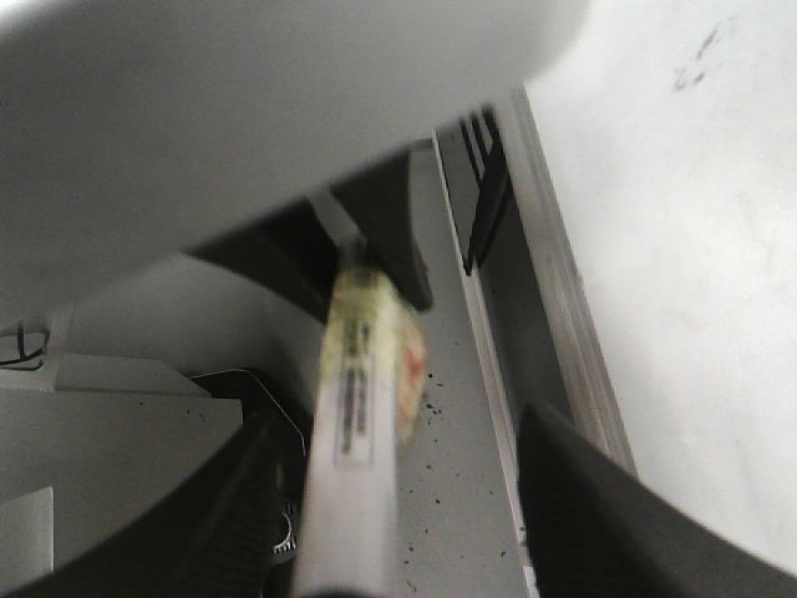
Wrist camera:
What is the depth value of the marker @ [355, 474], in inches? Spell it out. Four inches.
